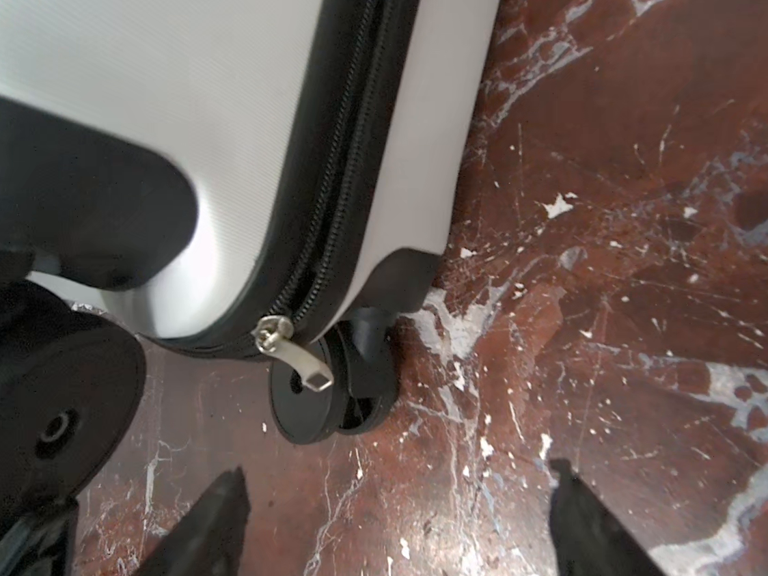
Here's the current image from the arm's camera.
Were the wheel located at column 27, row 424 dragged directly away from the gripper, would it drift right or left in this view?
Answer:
left
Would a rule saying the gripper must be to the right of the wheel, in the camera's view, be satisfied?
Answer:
yes
